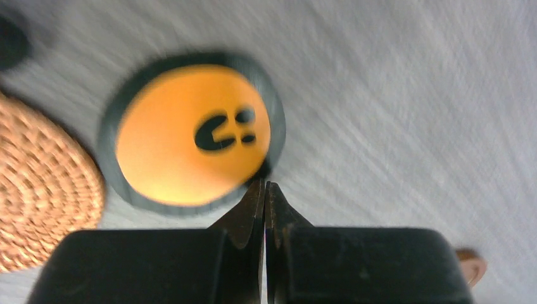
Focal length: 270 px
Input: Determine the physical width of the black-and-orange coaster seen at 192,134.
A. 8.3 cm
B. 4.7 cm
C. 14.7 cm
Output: A
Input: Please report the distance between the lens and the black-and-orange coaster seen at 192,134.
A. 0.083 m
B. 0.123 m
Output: B
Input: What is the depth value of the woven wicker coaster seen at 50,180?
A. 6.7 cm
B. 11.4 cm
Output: B
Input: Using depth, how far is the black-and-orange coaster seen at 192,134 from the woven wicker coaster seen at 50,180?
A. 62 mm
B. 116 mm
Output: A
